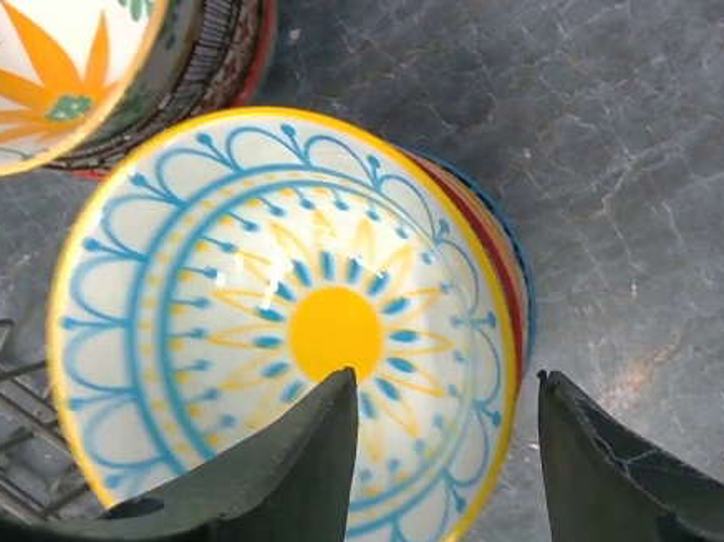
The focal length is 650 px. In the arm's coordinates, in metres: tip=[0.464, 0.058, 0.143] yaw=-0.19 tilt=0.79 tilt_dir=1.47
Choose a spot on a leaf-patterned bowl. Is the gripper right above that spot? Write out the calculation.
Leaf-patterned bowl: at (42, 20)
Spot straight below the gripper: (455, 376)
Gap right in the picture: about -0.142 m
Gap up in the picture: about 0.109 m
Picture right, in the arm's axes = (cos(yaw), sin(yaw)) = (cos(-0.19), sin(-0.19)) = (0.982, -0.189)
Picture up, in the arm's axes = (-sin(yaw), cos(yaw)) = (0.189, 0.982)
Move = gap right * picture right + gap up * picture up = -0.142 * (0.982, -0.189) + 0.109 * (0.189, 0.982) = (-0.119, 0.134) m
Goal = tip + move = (0.464, 0.058) + (-0.119, 0.134) = (0.345, 0.192) m
Length of the move = sqrt((-0.119)^2 + 0.134^2) = 0.179 m
Lined up (within 0.02 m)? 0.179 >= 0.02, so no
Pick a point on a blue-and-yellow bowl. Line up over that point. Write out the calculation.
Blue-and-yellow bowl: at (284, 337)
Spot straight below the gripper: (455, 376)
Gap right in the picture: about -0.054 m
Gap up in the picture: about 0.006 m
Picture right, in the arm's axes = (cos(yaw), sin(yaw)) = (cos(-0.19), sin(-0.19)) = (0.982, -0.189)
Picture up, in the arm's axes = (-sin(yaw), cos(yaw)) = (0.189, 0.982)
Move = gap right * picture right + gap up * picture up = -0.054 * (0.982, -0.189) + 0.006 * (0.189, 0.982) = (-0.052, 0.016) m
Goal = tip + move = (0.464, 0.058) + (-0.052, 0.016) = (0.412, 0.074) m
Length of the move = sqrt((-0.052)^2 + 0.016^2) = 0.054 m
Lined up already (within 0.02 m)? 0.054 >= 0.02, so no
